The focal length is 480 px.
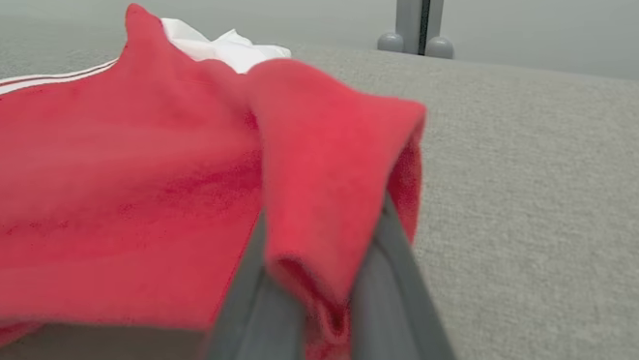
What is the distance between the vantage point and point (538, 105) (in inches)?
12.35

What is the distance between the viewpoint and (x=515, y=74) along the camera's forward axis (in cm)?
35.8

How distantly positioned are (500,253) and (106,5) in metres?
0.792

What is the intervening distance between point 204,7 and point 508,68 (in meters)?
0.520

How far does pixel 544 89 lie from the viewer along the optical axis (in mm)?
335

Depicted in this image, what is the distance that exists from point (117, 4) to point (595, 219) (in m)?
0.789

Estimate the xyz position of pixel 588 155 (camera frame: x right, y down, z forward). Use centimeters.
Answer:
(15.7, -1.4, 27.1)

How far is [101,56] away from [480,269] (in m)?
0.344

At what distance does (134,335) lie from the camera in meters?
0.204

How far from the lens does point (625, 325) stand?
19.4cm

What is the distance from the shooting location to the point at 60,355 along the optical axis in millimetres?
200

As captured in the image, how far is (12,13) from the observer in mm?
872

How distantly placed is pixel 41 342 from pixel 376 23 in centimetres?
56.9

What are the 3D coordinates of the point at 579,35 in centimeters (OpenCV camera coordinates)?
(33.1, -18.3, 57.2)

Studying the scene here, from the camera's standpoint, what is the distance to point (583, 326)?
7.67 inches

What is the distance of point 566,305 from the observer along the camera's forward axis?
0.202 m

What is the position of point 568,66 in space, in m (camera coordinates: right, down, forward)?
(0.331, -0.150, 0.603)
